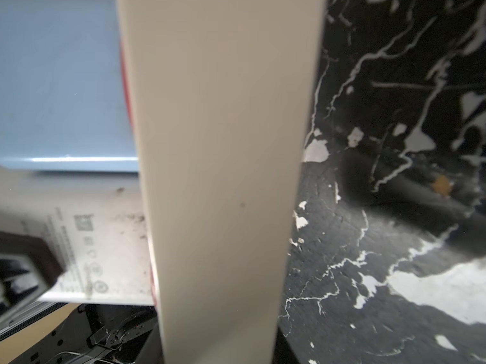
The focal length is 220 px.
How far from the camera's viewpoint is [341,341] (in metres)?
0.142

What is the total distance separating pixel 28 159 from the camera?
0.193 ft

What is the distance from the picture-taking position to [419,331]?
0.341ft

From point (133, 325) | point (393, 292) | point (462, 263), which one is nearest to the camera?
point (462, 263)

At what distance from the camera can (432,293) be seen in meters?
0.095

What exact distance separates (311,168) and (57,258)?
0.113m

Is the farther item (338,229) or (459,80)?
(338,229)

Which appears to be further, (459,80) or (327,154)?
(327,154)

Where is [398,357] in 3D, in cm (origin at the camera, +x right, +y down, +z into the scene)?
(7.7, 8.3, 11.6)

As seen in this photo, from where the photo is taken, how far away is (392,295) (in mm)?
107

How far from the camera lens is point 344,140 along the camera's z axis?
0.099 m

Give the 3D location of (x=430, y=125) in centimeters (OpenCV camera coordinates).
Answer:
(6.0, -1.7, 7.7)

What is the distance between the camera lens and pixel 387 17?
76mm

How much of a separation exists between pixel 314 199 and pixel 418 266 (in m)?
0.047

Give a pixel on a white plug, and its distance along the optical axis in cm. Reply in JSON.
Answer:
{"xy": [71, 239], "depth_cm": 6.3}

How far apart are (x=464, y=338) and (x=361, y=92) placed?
0.096 metres

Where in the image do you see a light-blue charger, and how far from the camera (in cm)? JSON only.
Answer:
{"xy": [37, 79], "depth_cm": 5.0}

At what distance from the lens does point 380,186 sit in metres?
0.094

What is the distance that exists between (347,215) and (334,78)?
59mm
